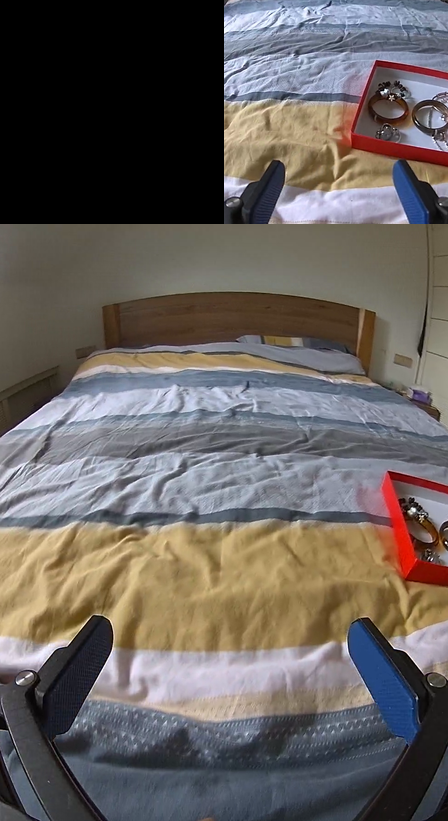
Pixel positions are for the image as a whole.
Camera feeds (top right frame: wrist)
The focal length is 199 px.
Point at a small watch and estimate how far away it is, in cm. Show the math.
Pixel: (387, 134)
Edge pixels: (378, 129), (400, 136)
Span in the image = √((400 − 378)² + (136 − 129)²) = 23 px
Actual span ≈ 3.8 cm
Depth = focal length × actual span ÷ span in the image = 199 × 3.8 ÷ 23 = 32.9 cm
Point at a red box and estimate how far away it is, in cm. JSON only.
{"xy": [413, 150], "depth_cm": 25.9}
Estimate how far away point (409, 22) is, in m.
0.72
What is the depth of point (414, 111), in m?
0.34
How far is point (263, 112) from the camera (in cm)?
35.3
